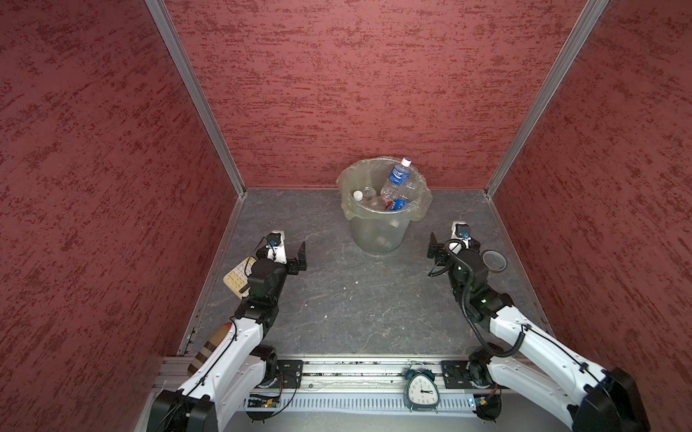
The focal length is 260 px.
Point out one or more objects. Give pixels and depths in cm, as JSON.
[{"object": "tape roll", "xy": [493, 261], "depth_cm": 100.3}, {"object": "translucent green bin liner", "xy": [380, 186], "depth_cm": 97.0}]
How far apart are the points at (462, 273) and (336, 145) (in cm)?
71.5
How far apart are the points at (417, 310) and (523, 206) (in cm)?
60.0
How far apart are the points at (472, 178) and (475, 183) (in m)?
0.043
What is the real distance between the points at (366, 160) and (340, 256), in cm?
38.3
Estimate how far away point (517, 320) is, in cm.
53.9
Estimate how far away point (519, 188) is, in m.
1.054
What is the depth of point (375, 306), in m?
0.893
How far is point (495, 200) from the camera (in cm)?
125.4
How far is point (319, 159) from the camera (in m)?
1.134
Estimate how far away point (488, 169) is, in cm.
118.3
